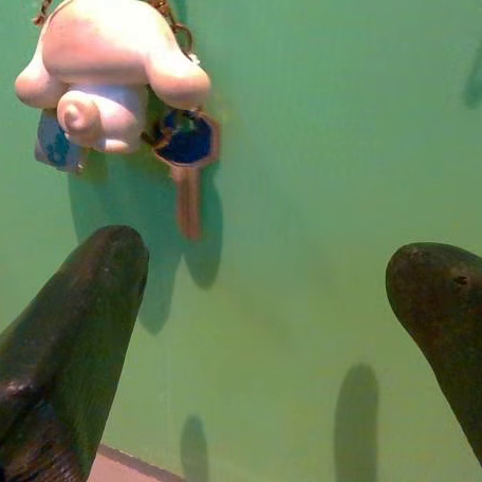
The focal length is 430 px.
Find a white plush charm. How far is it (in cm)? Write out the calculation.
Position in the image: (107, 43)
Endpoints: (65, 132), (161, 16)
Size in the image = √((161 − 65)² + (132 − 16)²) = 151 px
Real size ≈ 4.2 cm
Depth = focal length × real size / size in the image = 430 × 4.2 / 151 = 12.0 cm
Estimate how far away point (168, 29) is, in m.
0.116
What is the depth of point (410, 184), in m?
0.126
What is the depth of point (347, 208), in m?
0.137
